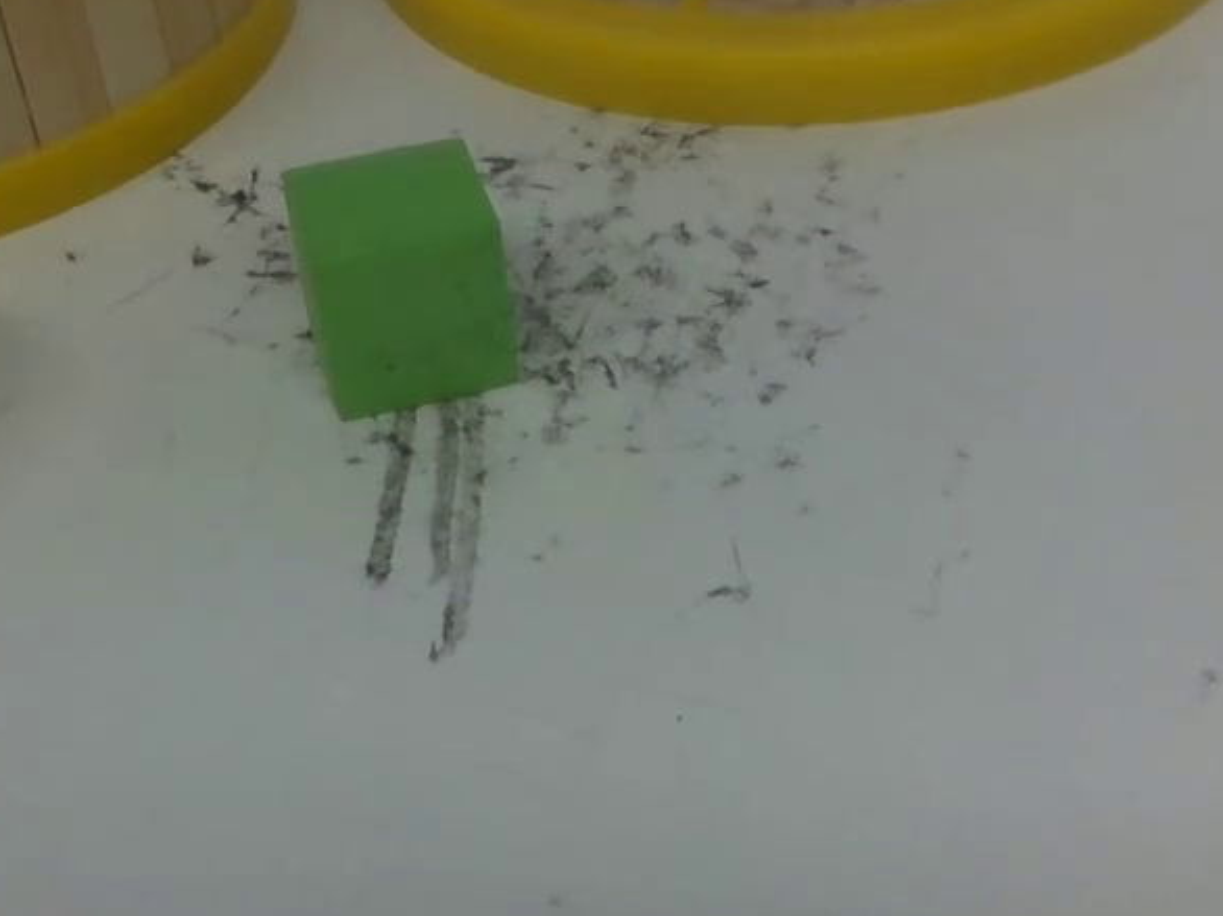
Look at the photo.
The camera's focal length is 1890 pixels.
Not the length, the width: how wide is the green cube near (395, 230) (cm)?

approximately 3.6 cm

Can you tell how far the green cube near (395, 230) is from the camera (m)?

approximately 0.334 m

